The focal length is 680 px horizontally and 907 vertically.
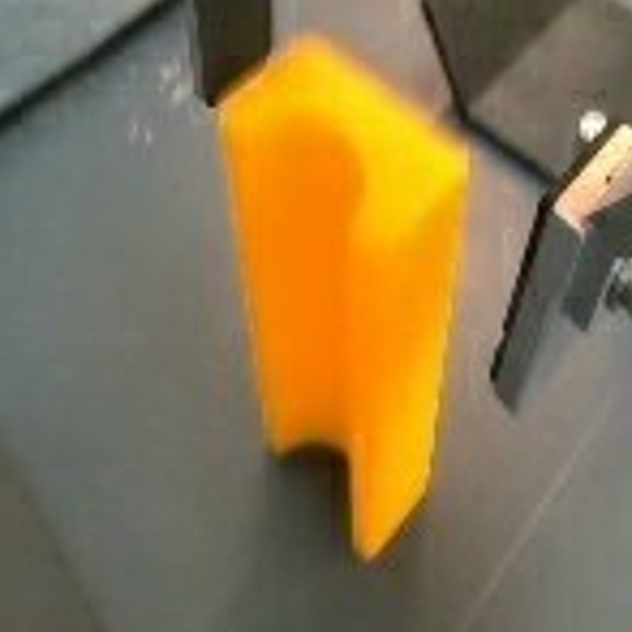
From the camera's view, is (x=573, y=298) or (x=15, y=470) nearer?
(x=573, y=298)

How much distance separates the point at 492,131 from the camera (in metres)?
0.281

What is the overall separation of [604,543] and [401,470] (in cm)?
6.8

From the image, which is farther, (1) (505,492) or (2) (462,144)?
(2) (462,144)

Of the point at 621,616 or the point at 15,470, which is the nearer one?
the point at 621,616

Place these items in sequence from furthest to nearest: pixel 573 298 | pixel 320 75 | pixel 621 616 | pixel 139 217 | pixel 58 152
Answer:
pixel 58 152
pixel 139 217
pixel 621 616
pixel 320 75
pixel 573 298

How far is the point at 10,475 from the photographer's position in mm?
210

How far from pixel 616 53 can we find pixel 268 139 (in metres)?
0.222

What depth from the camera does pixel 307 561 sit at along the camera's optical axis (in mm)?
201

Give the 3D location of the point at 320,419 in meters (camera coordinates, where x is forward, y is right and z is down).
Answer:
(0.211, 0.001, 0.024)

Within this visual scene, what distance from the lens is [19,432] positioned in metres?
0.228

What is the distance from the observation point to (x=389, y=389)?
151 millimetres

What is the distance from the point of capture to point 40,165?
292mm

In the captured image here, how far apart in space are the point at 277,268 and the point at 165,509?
0.079m

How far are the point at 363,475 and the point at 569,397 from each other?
0.091 meters

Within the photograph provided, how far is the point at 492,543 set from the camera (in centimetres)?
20.1

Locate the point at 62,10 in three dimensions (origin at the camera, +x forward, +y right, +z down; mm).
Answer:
(311, -117, -105)

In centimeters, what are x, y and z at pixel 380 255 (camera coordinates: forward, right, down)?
(12.4, 1.2, -0.8)

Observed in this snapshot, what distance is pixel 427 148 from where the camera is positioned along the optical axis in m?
0.136

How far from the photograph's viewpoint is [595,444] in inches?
8.51

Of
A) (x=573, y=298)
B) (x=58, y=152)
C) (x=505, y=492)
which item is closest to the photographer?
(x=573, y=298)

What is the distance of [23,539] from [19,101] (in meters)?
0.171

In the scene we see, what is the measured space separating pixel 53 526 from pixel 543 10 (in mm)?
264
